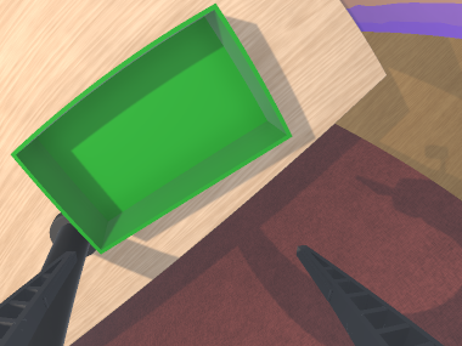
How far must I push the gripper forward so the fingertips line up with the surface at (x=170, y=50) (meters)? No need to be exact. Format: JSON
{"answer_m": 0.33}
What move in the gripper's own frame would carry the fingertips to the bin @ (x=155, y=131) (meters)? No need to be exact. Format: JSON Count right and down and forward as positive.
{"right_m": -0.04, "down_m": -0.03, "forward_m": 0.35}
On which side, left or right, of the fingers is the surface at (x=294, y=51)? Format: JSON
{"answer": "right"}
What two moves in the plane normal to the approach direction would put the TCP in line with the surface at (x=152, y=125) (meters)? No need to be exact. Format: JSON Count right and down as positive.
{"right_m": -0.05, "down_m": -0.04}
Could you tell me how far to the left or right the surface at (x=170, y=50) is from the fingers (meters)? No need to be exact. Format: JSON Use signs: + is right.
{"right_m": -0.02}
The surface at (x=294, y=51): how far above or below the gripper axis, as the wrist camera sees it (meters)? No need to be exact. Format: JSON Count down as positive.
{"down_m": -0.16}
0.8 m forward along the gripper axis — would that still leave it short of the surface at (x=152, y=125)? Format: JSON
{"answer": false}
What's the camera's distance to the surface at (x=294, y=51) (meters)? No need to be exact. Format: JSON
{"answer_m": 0.42}
